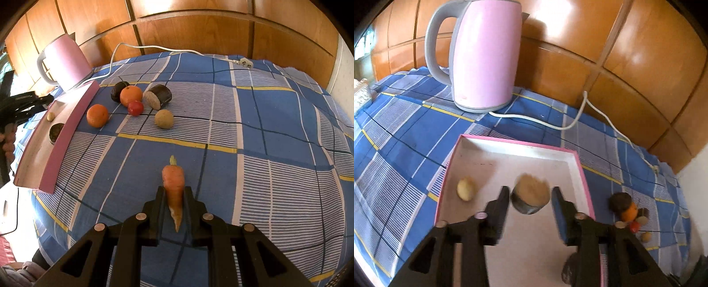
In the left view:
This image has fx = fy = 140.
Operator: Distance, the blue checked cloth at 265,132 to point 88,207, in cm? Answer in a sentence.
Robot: The actual distance between the blue checked cloth at 265,132 and point 88,207 is close to 24.3 cm.
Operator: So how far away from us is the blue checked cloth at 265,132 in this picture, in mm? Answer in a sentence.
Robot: The blue checked cloth at 265,132 has a depth from the camera of 156 mm.
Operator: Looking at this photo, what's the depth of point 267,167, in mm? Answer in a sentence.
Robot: The z-distance from the camera to point 267,167 is 128 mm.
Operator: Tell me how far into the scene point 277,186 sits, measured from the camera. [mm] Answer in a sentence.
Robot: In camera coordinates, point 277,186 has a depth of 113 mm.
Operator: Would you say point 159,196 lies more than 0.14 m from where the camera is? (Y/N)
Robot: N
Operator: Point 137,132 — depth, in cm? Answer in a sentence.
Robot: The depth of point 137,132 is 18.3 cm.
